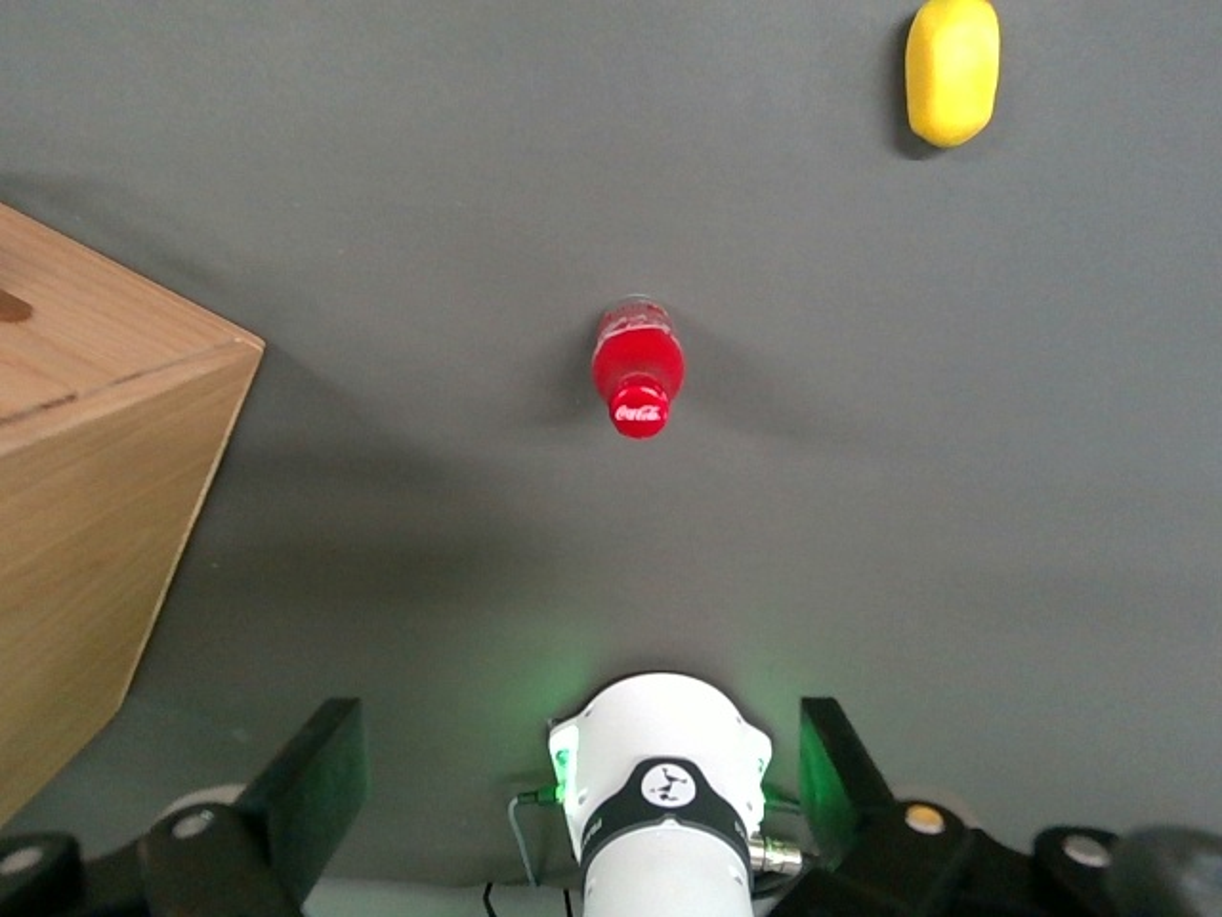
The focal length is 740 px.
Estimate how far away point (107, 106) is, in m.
0.46
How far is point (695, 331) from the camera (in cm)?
50.9
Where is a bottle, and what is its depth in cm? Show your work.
Location: (638, 354)
Endpoints: (594, 382), (680, 353)
Apparent span = sqrt((680 - 594)**2 + (382 - 353)**2) = 91 px
True span ~ 5.0 cm
Distance = focal length * true span / apparent span = 740 * 5.0 / 91 = 40.7 cm
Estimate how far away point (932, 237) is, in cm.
48.7
